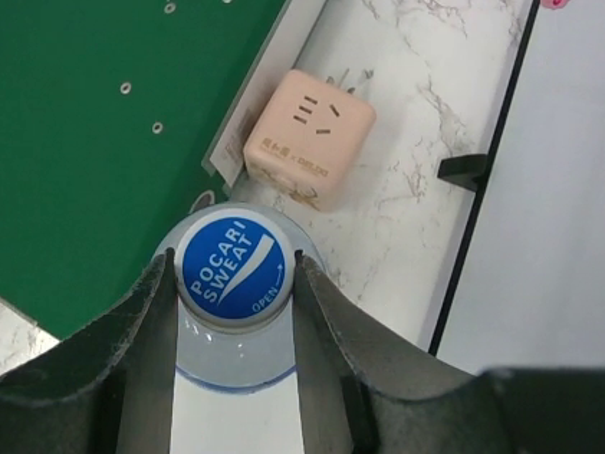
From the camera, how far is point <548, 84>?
13.1 in
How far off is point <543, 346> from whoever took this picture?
10.8 in
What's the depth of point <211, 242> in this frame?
5.2 in
